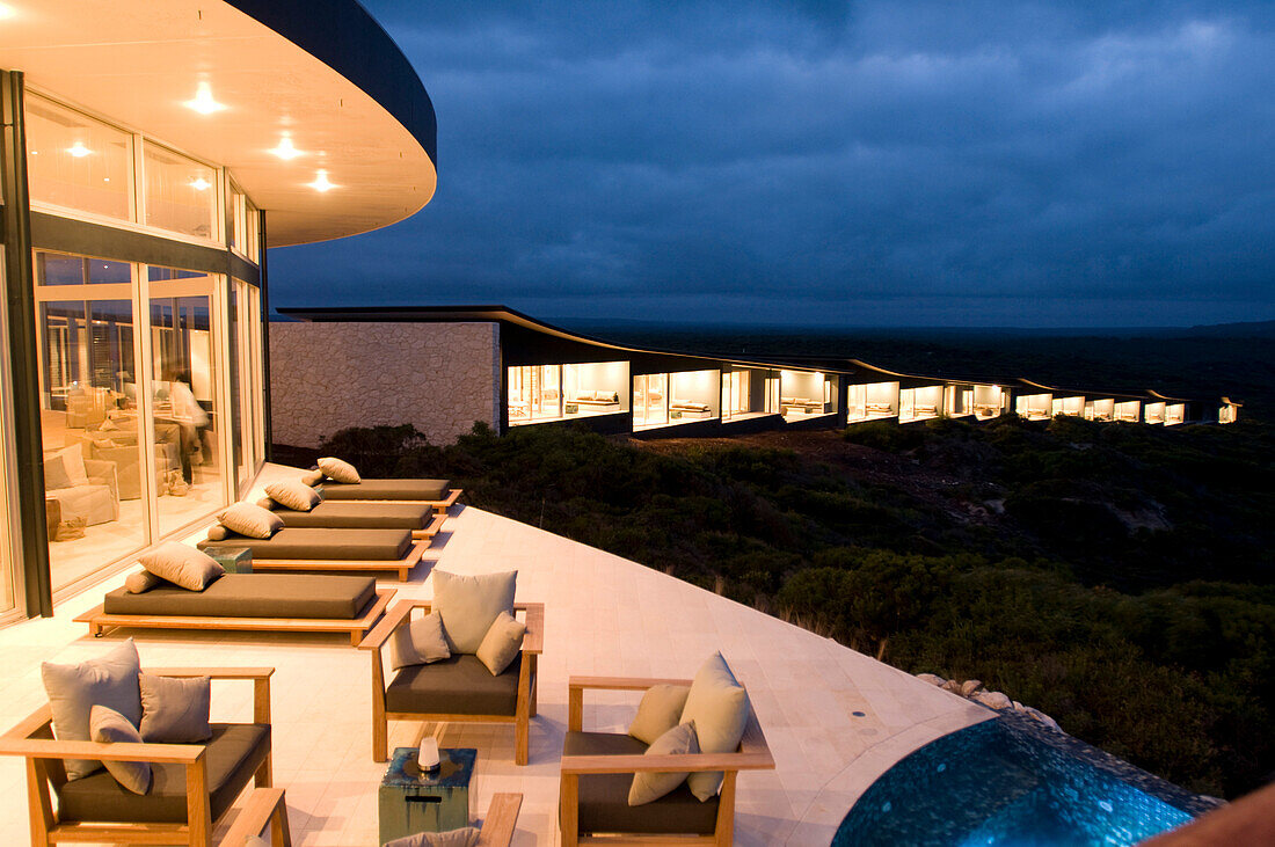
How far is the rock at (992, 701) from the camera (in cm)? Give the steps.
Opposite edges: (972, 698), (1011, 701)
Physical size ≈ 29.2 cm
Size in pixels = √((1011 - 972)² + (701 - 698)²) = 39 px
Focal length ≈ 850 px
Distance = focal length × physical size / size in pixels = 850 × 29.2 / 39 = 636.4 cm
